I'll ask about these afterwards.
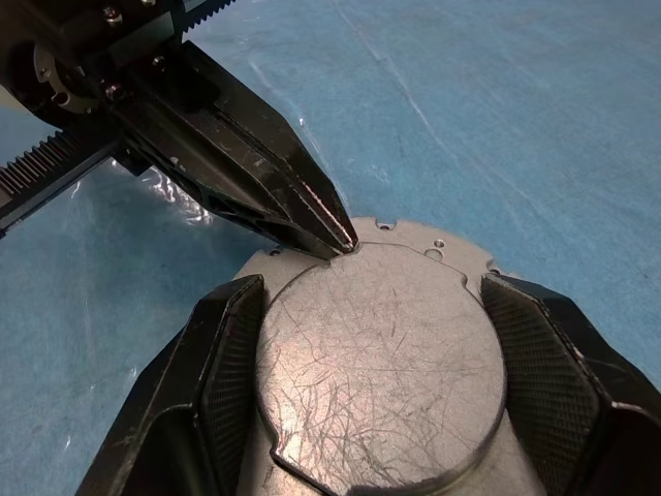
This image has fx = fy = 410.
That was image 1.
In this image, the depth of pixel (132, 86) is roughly 10 cm.
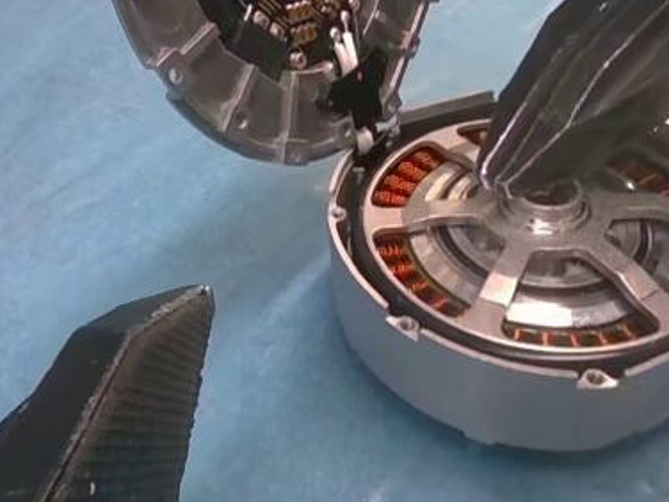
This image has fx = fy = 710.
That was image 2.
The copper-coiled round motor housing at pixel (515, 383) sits 12 cm from the camera.
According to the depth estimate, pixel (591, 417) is 12 cm from the camera.
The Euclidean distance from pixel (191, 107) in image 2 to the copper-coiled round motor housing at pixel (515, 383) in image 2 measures 8 cm.
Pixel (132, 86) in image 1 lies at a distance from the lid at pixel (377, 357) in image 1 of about 9 cm.
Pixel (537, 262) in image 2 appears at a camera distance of 14 cm.
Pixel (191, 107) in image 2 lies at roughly 13 cm from the camera.
